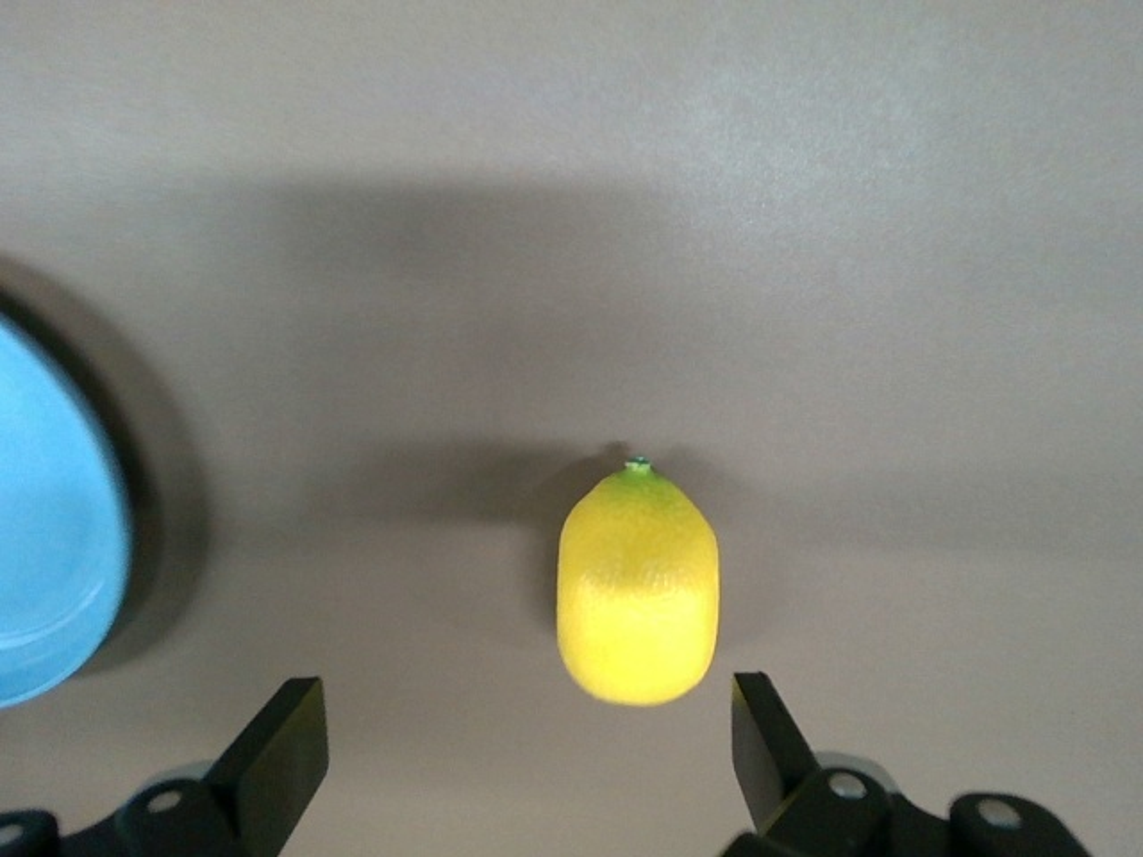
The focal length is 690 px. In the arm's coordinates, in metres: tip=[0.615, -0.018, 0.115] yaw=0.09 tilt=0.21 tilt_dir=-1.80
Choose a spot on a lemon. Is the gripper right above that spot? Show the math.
Lemon: pixel (636, 593)
Where the gripper would land: (559, 521)
Gap right in the image ≈ 0.026 m
Gap up in the image ≈ -0.011 m
Image right, in the arm's axes = (cos(yaw), sin(yaw)) = (cos(0.09), sin(0.09)) = (0.996, 0.090)
Image up, in the arm's axes = (-sin(yaw), cos(yaw)) = (-0.090, 0.996)
Move = gap right · image right + gap up · image up = 0.026 · (0.996, 0.090) + (-0.011) · (-0.090, 0.996) = (0.027, -0.009) m
Goal = tip + move = (0.615, -0.018) + (0.027, -0.009) = (0.642, -0.027) m
Length of the move = √(0.027² + (-0.009)²) = 0.028 m
Lined up (within 0.02 m)? 0.028 ≥ 0.02, so no
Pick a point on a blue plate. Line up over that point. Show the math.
Blue plate: pixel (65, 504)
Where the gripper would land: (559, 521)
Gap right in the image ≈ -0.202 m
Gap up in the image ≈ -0.004 m
Image right, in the arm's axes = (cos(yaw), sin(yaw)) = (cos(0.09), sin(0.09)) = (0.996, 0.090)
Image up, in the arm's axes = (-sin(yaw), cos(yaw)) = (-0.090, 0.996)
Move = gap right · image right + gap up · image up = -0.202 · (0.996, 0.090) + (-0.004) · (-0.090, 0.996) = (-0.201, -0.022) m
Goal = tip + move = (0.615, -0.018) + (-0.201, -0.022) = (0.414, -0.040) m
Length of the move = √((-0.201)² + (-0.022)²) = 0.202 m
Lined up before moving (within 0.02 m)? 0.202 ≥ 0.02, so no
